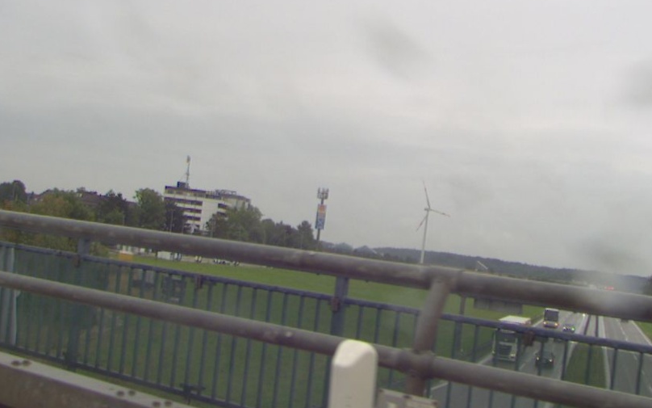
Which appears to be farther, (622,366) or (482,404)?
(482,404)

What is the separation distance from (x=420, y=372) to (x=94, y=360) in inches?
111

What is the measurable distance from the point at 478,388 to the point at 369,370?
0.73 meters

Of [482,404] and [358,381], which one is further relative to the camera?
[358,381]

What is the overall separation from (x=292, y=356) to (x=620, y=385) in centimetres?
211

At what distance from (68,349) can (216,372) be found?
5.20 ft

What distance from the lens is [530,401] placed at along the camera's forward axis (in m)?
4.52

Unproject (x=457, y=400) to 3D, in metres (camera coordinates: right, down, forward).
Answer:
(0.79, 1.14, 4.73)

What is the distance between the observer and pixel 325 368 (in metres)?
5.26

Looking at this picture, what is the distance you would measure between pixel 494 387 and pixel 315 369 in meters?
1.20

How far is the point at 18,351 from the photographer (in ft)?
22.1

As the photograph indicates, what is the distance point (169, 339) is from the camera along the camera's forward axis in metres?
5.91

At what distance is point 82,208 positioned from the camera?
219ft

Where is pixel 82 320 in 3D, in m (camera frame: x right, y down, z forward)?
(-1.97, 0.91, 6.39)

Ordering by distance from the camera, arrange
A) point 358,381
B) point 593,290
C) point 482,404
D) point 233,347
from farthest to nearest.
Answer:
point 233,347 → point 358,381 → point 482,404 → point 593,290

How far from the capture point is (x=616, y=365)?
14.2ft

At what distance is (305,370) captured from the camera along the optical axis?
5217 mm

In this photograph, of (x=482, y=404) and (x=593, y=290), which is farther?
(x=482, y=404)

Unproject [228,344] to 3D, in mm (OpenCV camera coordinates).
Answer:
(-695, 969, 5626)

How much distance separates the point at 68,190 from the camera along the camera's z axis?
66.7 metres

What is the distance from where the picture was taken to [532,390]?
4.52 metres

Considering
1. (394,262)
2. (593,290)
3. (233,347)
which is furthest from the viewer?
(233,347)

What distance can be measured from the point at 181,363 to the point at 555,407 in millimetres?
2754
